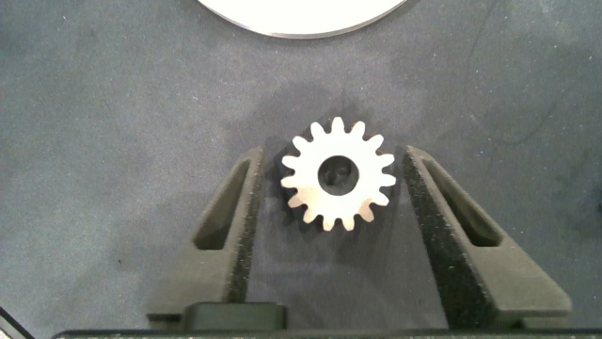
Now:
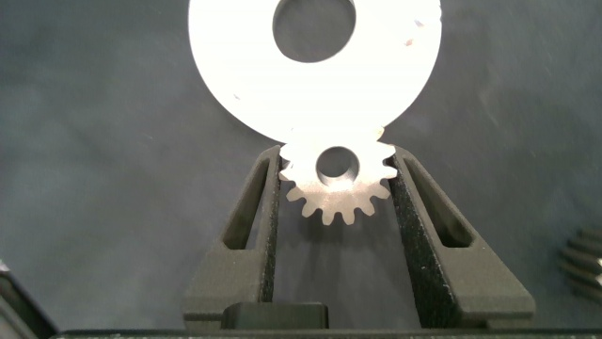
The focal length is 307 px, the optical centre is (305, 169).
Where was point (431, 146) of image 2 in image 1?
[456, 41]
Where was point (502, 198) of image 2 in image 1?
[542, 115]
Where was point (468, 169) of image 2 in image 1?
[502, 76]
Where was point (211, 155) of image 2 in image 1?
[155, 47]
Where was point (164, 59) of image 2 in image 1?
out of view
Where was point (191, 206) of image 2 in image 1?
[131, 118]
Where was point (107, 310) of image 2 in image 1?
[28, 251]
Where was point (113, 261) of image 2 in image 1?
[30, 189]
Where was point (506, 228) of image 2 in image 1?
[542, 154]
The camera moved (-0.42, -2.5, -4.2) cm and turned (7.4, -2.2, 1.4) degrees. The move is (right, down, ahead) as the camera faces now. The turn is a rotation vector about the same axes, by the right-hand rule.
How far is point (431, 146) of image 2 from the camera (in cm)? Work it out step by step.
Match in image 1: (456, 41)
Lens distortion: small
Without the rotation = (456, 41) rotated by (-7.4, 2.2, -1.4) degrees = (461, 80)
Shift in y = 80 - 146 = -66 px
Pixels from centre = 80 - 169 = -89 px
Depth = (focal length * move down - pixels from centre * move ahead) / shift = (307 * (-2.5) - (-89) * (-4.2)) / (-66) = (-767.5 - 373.8) / (-66) = -1141.3 / (-66) = 17.3 cm
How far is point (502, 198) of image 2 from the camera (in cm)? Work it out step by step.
Match in image 1: (542, 115)
Lens distortion: small
Without the rotation = (542, 115) rotated by (-7.4, 2.2, -1.4) degrees = (556, 148)
Shift in x = 556 - 502 = 54 px
Pixels from centre = 556 - 305 = 251 px
Depth = (focal length * move right - pixels from centre * move ahead) / shift = (307 * (-0.42) - 251 * (-4.2)) / 54 = (-128.94 - (-1054.2)) / 54 = 925.26 / 54 = 17.1 cm
